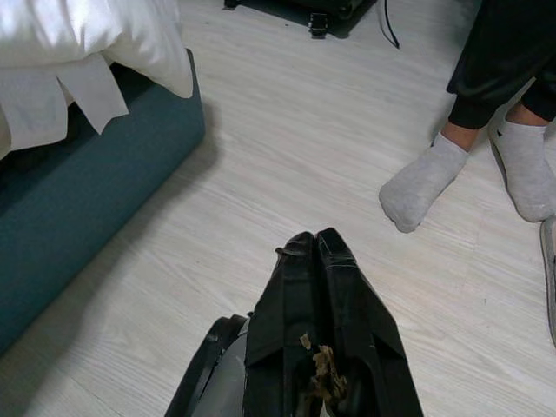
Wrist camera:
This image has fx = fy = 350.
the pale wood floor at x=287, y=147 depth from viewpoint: 0.730m.
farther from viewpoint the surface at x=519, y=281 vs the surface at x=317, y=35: The surface at x=317, y=35.
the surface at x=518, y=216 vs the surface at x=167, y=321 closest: The surface at x=167, y=321.
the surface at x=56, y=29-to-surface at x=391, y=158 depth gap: 0.417m.
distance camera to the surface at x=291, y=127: 0.762m.
